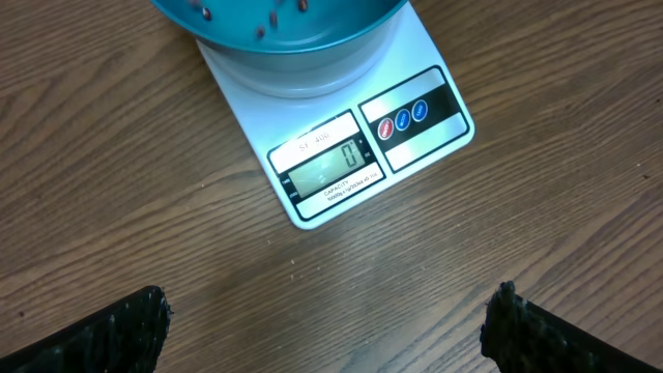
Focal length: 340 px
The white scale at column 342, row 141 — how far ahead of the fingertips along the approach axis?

156 mm

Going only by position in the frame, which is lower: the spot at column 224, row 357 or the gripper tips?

the spot at column 224, row 357

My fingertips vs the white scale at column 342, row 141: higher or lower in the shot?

lower

